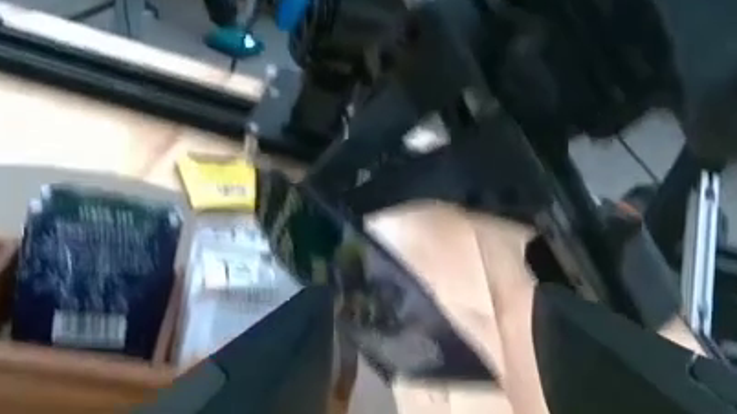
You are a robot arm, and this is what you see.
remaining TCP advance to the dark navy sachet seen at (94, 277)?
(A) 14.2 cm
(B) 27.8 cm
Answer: (A) 14.2 cm
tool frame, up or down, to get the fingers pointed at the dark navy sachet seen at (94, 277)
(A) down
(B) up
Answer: (A) down
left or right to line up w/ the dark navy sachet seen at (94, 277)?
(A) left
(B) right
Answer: (A) left
